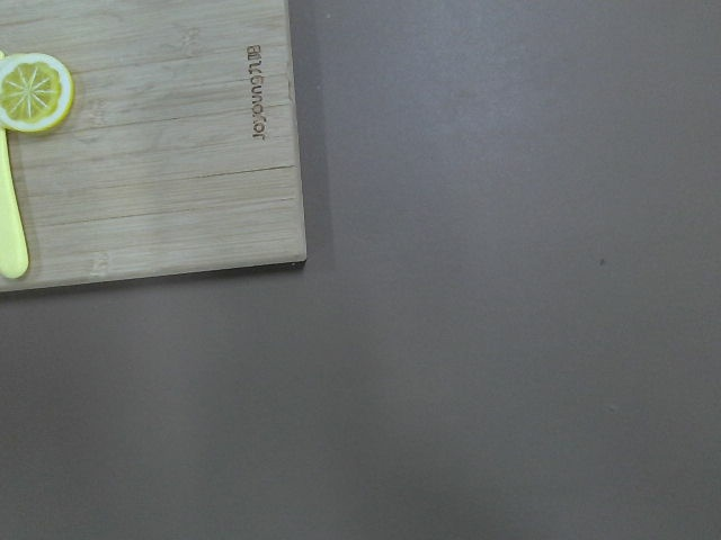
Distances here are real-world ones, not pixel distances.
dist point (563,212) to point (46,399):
387 millimetres
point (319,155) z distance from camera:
374 millimetres
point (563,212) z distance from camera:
353 millimetres
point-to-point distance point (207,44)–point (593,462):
388 millimetres
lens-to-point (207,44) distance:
375 millimetres
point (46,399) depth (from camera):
373 millimetres
